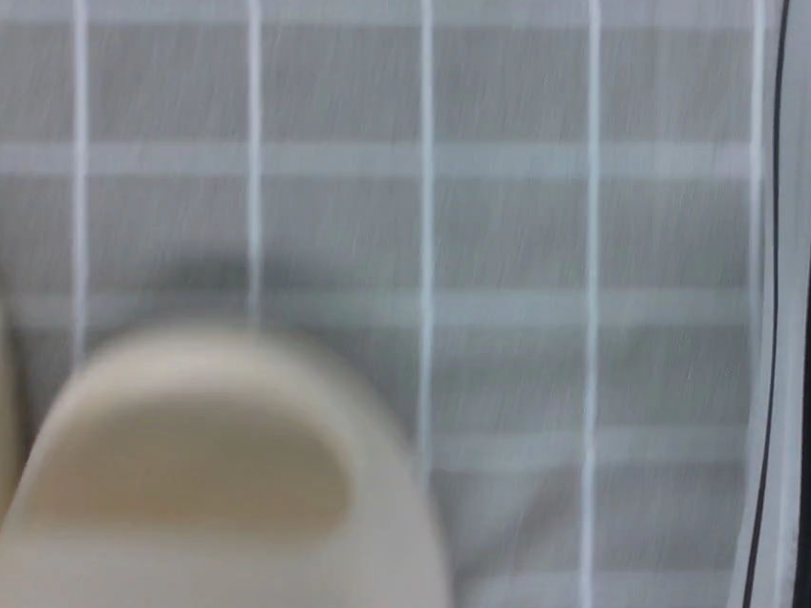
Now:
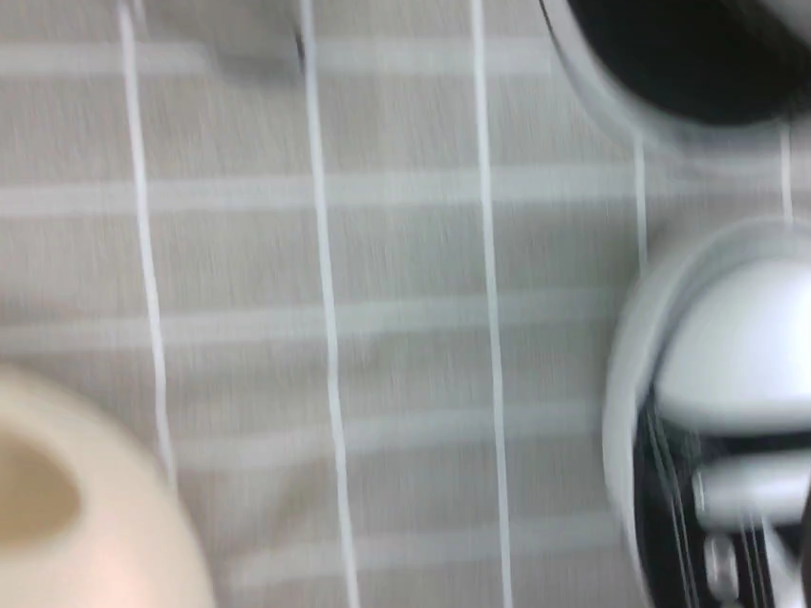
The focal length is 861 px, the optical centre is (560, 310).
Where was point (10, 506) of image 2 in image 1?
[288, 481]
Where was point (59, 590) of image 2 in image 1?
[335, 566]
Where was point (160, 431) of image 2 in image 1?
[421, 424]
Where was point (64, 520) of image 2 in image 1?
[339, 499]
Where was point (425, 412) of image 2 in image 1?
[682, 424]
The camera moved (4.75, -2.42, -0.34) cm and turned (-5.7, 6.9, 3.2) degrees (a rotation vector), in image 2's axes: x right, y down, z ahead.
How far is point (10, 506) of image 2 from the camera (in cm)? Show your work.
Same point in image 1: (288, 481)
Lens distortion: small
With the camera's turn undone = (288, 481) rotated by (5.7, -6.9, -3.2) degrees = (182, 417)
Shift in x = 182 - 10 = 172 px
Pixels from centre = 182 - 560 = -378 px
Depth = (focal length · move right - pixels from centre · move ahead) / shift = (861 · 4.75 - (-378) · (-0.34)) / 172 = (4089.75 - 128.52) / 172 = 3961.23 / 172 = 23.0 cm
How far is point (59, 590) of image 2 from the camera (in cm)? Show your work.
Same point in image 1: (335, 566)
Lens distortion: small
With the camera's turn undone = (335, 566) rotated by (5.7, -6.9, -3.2) degrees = (240, 498)
Shift in x = 240 - 59 = 181 px
Pixels from centre = 240 - 560 = -320 px
Depth = (focal length · move right - pixels from centre · move ahead) / shift = (861 · 4.75 - (-320) · (-0.34)) / 181 = (4089.75 - 108.8) / 181 = 3980.95 / 181 = 22.0 cm
